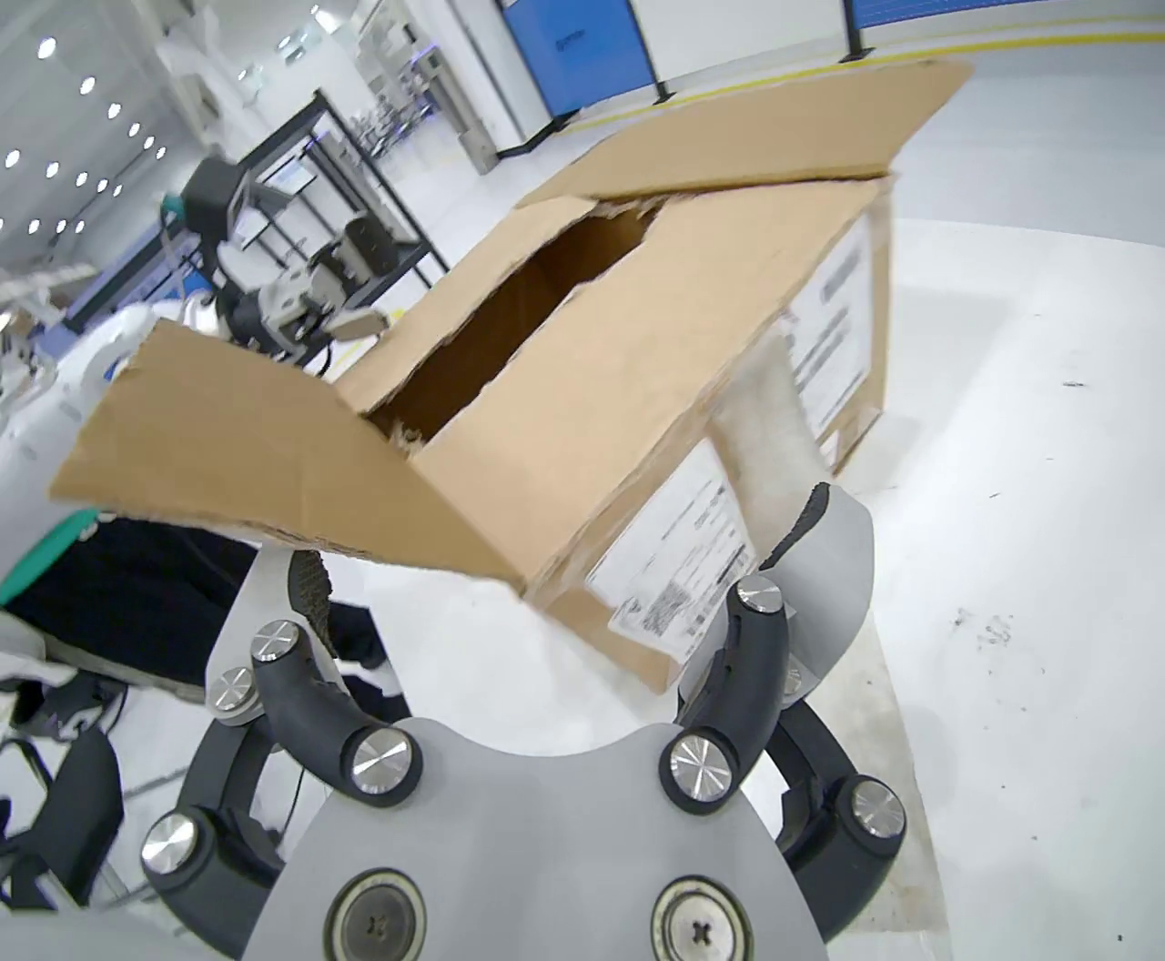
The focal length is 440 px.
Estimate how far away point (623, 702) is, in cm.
26.8
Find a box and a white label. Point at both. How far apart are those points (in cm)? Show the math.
Box: at (584, 421), depth ≈ 19.1 cm
White label: at (685, 549), depth ≈ 20.5 cm
Difference in the image plane ≈ 7.5 cm
Depth difference = 20.5 − 19.1 = 1.4 cm
Straight-line distance = √(difference in the image plane² + depth difference²) = √(7.5² + 1.4²) = 7.6 cm
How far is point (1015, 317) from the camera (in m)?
0.273
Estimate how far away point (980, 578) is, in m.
0.211
